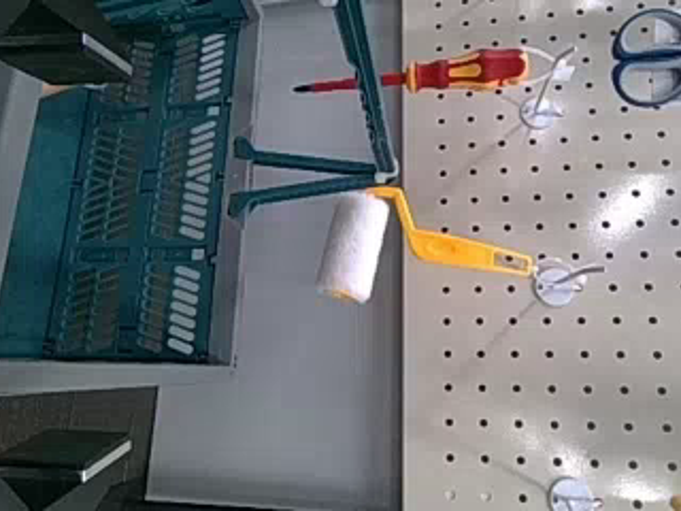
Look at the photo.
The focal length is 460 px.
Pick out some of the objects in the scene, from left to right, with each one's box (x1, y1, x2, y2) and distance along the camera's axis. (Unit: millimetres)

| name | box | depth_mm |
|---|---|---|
| red screwdriver | [294, 49, 528, 94] | 377 |
| yellow paint roller | [317, 187, 534, 302] | 331 |
| yellow handle | [368, 187, 534, 277] | 349 |

